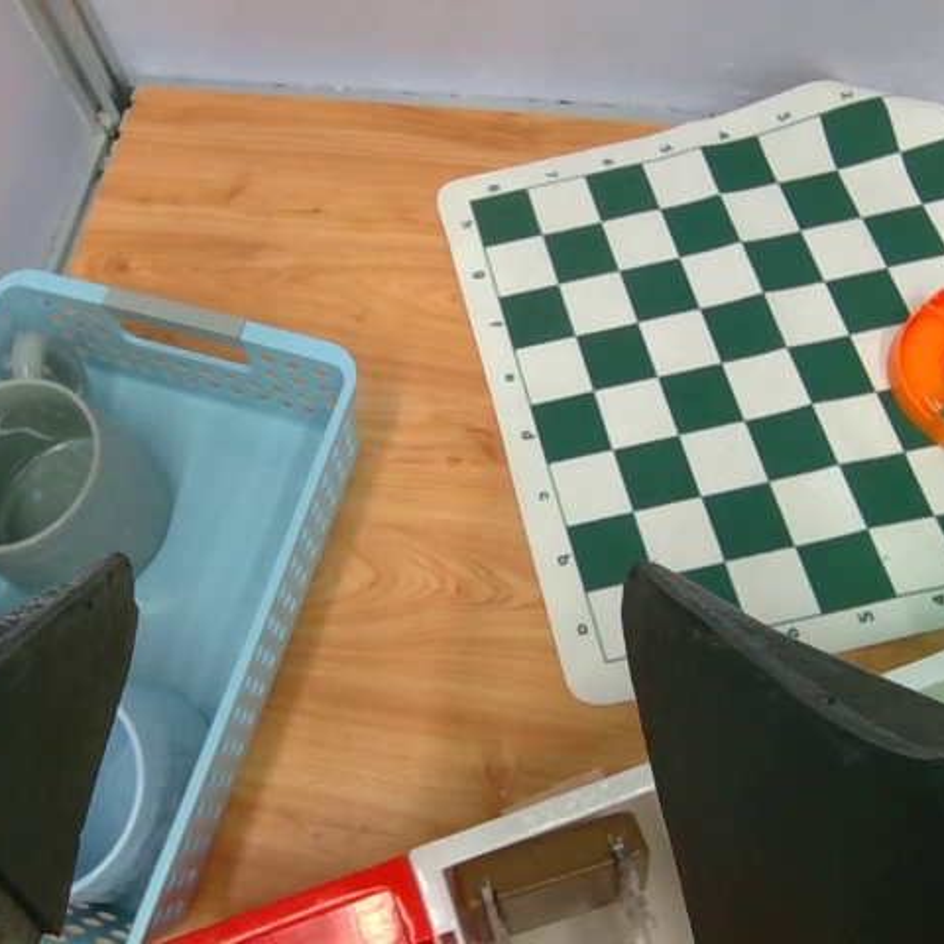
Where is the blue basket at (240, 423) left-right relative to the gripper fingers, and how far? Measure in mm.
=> I'd say 84 mm to the left.
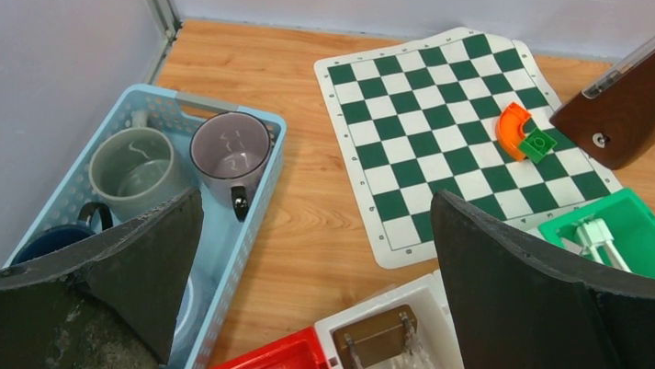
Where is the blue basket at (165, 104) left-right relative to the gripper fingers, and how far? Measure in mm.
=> I'd say 191 mm to the left.
